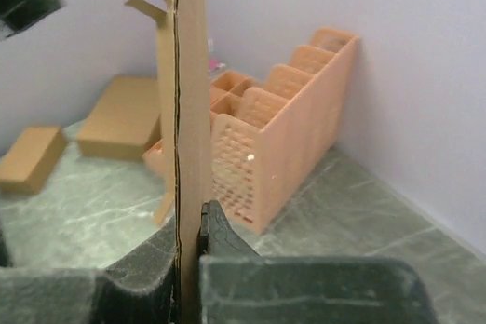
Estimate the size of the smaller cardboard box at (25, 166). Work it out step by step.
Real size ≈ 19.6 cm
Edges: (7, 194), (54, 126)
Apparent size = √((54 − 7)² + (194 − 126)²) = 83 px
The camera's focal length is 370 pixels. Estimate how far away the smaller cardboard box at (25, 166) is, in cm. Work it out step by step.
Distance = focal length × real size ÷ apparent size = 370 × 19.6 ÷ 83 = 87.4 cm
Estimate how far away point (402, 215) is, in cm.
72.8
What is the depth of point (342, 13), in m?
0.687
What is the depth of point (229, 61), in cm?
111.5
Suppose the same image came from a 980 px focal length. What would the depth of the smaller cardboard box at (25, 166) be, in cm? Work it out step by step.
Distance = focal length × real size ÷ apparent size = 980 × 19.6 ÷ 83 = 231.4 cm
